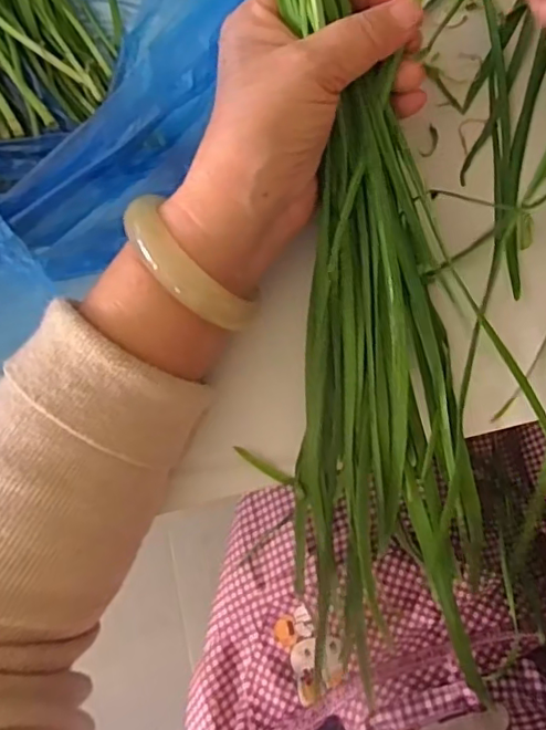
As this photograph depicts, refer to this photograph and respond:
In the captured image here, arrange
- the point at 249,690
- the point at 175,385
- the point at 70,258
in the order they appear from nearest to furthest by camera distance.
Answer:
the point at 175,385 → the point at 70,258 → the point at 249,690

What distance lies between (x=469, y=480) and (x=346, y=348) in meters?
0.085

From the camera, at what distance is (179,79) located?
0.911ft

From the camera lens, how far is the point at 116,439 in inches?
10.18

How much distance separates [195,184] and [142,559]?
919mm

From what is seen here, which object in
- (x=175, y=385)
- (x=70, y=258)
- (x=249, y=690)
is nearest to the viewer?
(x=175, y=385)

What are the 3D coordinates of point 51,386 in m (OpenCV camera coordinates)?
(-0.079, 0.005, 0.251)

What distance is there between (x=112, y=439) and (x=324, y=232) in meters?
0.121

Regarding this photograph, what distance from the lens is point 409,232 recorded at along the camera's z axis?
0.270 metres

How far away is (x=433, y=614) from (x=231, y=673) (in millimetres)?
161

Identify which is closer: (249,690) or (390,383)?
(390,383)

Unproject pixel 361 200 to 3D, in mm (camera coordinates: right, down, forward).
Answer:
(41, -75, 267)

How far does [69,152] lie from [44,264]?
5.2cm

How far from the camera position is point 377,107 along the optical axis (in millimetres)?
253

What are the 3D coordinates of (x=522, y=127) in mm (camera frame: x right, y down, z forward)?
(128, -122, 285)

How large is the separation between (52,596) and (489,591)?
0.999 ft

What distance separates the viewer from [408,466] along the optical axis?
0.937 feet

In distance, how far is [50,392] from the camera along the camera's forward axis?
25.1 cm

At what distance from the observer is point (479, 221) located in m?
0.291

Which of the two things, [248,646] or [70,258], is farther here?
[248,646]

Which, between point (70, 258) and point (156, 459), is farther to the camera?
point (70, 258)

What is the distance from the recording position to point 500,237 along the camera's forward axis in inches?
11.20

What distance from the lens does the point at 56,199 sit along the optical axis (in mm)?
293
